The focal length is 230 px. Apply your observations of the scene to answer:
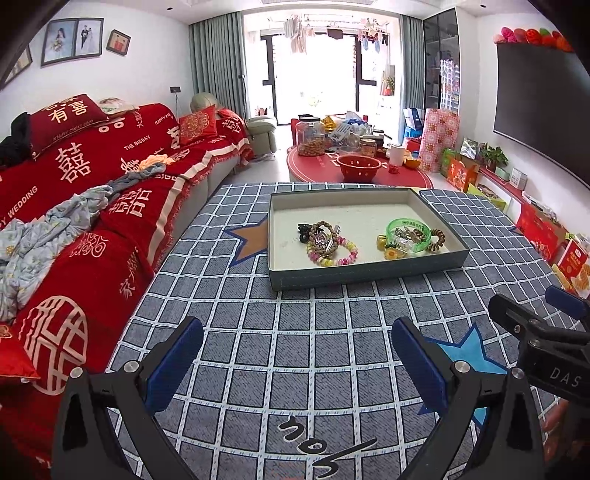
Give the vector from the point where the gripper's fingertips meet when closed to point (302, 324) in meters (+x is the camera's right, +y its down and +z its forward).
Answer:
(0.005, 0.042, 0.106)

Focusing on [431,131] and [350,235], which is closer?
[350,235]

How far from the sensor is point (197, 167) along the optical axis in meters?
1.240

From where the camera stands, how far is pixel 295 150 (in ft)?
4.131

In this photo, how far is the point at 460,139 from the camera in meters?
1.931

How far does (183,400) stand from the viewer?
0.545 ft

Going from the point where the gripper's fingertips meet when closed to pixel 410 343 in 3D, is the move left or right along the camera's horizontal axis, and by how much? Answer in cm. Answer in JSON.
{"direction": "right", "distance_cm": 5.0}

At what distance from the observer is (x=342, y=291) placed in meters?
0.269

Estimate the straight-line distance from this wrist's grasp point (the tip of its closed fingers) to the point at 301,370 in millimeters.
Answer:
100

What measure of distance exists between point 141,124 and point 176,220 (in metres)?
1.156

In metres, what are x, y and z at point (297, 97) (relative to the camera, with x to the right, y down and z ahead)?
(-0.006, -3.137, 3.834)

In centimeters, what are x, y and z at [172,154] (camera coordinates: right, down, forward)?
(-100.8, -79.0, 150.3)

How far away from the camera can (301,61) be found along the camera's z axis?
10.812ft

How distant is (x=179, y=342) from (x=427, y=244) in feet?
1.087

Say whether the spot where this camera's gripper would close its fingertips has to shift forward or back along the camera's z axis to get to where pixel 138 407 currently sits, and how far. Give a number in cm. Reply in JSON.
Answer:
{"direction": "back", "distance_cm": 8.8}

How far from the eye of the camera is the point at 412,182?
0.850 meters

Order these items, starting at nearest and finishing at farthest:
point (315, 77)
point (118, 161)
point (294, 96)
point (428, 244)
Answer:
point (428, 244), point (118, 161), point (315, 77), point (294, 96)

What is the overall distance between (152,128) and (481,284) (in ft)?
7.306

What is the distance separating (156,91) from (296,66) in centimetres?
298.5

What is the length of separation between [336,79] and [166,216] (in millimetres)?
4422

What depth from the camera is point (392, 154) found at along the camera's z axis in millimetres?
1018

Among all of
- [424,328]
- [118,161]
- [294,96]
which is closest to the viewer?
[424,328]

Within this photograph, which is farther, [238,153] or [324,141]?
[238,153]

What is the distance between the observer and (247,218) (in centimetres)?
41.4

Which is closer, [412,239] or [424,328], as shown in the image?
[424,328]

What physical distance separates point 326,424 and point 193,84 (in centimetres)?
380.3

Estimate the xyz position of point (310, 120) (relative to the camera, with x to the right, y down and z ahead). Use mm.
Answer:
(74, -770, 1170)
